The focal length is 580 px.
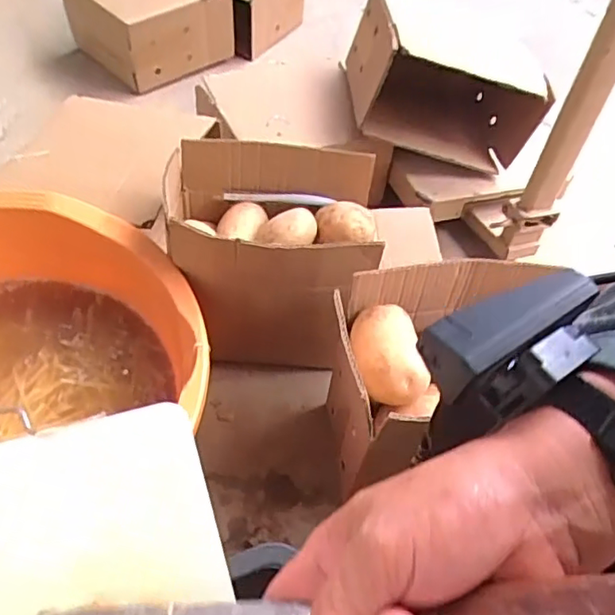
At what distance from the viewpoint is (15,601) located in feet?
1.250

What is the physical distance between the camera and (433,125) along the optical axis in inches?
40.18

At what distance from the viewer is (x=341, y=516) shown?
0.225m

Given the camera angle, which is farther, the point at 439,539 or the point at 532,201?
the point at 532,201

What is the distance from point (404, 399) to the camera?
23.56 inches

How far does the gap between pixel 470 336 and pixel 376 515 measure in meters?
0.077

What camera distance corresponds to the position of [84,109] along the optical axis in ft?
3.033

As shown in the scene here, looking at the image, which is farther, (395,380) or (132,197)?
(132,197)

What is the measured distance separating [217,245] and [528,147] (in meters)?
0.612

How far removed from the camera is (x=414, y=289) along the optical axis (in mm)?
661

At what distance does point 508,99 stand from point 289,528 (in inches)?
31.55

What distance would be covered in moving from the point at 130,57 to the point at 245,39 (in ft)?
0.975

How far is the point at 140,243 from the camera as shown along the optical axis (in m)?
0.717

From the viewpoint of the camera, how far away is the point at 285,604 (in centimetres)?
23.4

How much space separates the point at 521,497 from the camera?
19.8cm

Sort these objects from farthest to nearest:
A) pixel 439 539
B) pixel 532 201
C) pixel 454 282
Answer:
pixel 532 201 > pixel 454 282 > pixel 439 539

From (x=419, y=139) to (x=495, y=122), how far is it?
0.188 meters

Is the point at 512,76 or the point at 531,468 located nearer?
the point at 531,468

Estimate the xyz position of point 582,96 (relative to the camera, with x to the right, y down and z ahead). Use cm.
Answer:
(36.3, -27.8, 78.6)

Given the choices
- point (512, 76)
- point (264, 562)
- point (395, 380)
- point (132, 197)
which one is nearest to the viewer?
point (264, 562)

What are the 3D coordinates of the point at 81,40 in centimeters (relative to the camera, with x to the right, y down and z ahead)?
(-48.9, -57.8, 126.1)

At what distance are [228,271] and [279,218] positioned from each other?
0.435 feet

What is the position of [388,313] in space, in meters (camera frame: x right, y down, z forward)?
(0.089, 0.007, 0.643)
